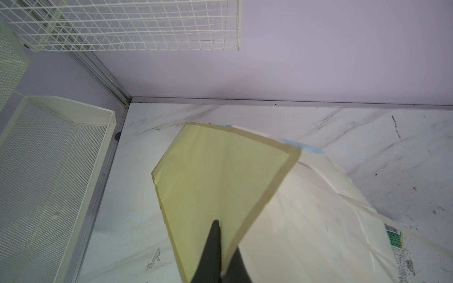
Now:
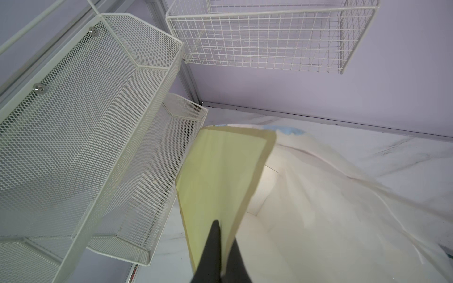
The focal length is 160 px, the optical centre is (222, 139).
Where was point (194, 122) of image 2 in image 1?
[105, 128]
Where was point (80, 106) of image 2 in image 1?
out of view
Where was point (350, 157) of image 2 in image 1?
[290, 137]
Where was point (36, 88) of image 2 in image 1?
out of view
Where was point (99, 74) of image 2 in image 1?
out of view
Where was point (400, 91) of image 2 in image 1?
[324, 64]
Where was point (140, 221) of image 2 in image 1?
[39, 273]
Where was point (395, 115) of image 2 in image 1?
[324, 88]
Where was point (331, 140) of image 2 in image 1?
[272, 122]
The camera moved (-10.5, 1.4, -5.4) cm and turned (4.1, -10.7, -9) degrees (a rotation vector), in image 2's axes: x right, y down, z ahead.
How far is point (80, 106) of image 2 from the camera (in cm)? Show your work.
In image 1: out of view, so can't triangulate
Depth ~ 25.8 cm
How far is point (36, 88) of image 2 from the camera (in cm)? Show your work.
In image 1: out of view, so can't triangulate
Depth ~ 20.7 cm
